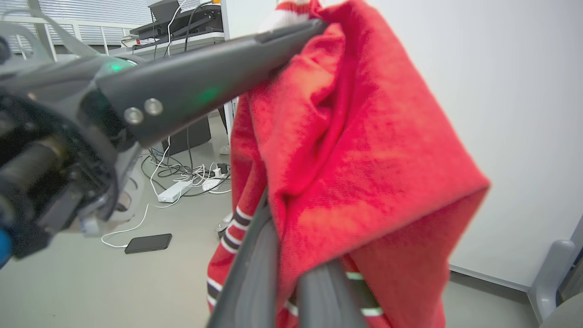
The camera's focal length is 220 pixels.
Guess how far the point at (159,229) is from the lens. Close to 0.978 meters.
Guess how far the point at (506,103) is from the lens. Close to 0.454 meters.
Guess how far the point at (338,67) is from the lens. Close to 0.079 meters.
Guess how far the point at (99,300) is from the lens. Close to 0.664 meters.
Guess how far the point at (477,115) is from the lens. Close to 0.488 meters.
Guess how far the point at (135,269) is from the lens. Close to 0.775 meters.
